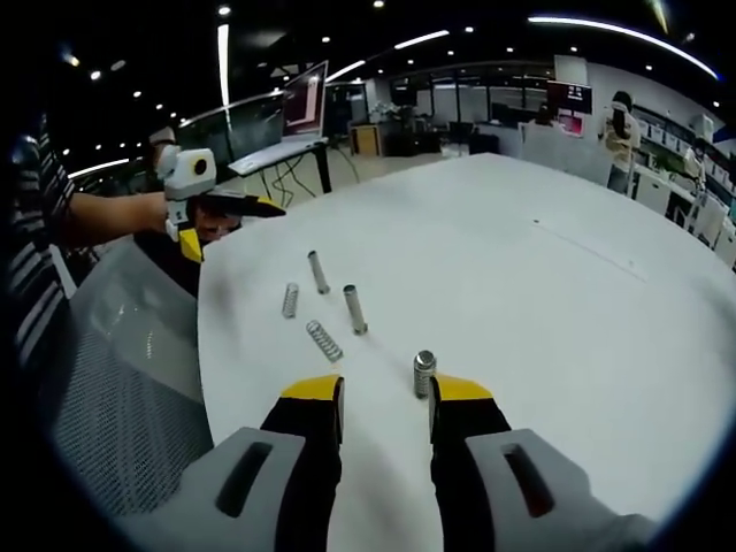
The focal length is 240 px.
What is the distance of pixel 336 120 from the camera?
14.178ft

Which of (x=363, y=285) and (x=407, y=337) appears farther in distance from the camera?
(x=363, y=285)

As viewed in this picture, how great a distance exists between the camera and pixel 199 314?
0.303 meters

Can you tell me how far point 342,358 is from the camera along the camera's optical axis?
0.743 ft

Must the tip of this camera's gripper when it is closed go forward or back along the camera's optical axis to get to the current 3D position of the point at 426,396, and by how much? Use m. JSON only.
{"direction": "forward", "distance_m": 0.056}

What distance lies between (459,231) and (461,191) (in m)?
0.226

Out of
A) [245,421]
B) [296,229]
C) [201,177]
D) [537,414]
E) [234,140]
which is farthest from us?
[234,140]

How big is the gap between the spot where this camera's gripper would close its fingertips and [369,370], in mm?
91

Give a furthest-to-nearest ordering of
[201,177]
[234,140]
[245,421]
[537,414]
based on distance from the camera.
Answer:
[234,140]
[201,177]
[245,421]
[537,414]

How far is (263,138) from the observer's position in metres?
4.067

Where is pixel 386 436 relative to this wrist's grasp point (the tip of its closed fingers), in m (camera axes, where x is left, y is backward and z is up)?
(-0.004, -0.033, -0.064)

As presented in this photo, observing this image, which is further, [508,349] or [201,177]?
[201,177]

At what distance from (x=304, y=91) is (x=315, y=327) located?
737 mm

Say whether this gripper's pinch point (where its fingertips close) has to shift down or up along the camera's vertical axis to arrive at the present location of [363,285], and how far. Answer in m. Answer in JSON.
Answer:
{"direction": "up", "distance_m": 0.046}

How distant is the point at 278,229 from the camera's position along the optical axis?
0.510 m

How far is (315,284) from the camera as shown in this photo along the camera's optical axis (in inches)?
12.93

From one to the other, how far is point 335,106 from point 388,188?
16.113ft

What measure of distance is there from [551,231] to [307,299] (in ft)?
1.430

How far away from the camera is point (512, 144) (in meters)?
3.270

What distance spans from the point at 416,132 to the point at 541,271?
16.496 ft

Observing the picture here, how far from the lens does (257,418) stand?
175 millimetres

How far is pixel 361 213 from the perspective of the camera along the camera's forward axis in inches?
20.17

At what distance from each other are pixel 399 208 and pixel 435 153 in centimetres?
485.1

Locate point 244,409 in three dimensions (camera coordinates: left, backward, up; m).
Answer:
(0.127, -0.182, -0.131)

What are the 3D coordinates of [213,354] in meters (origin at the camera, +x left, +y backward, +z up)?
(0.201, -0.239, -0.100)

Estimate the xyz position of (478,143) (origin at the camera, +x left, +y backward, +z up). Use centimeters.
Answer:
(-190.5, -381.4, 244.2)

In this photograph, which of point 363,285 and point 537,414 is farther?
point 363,285
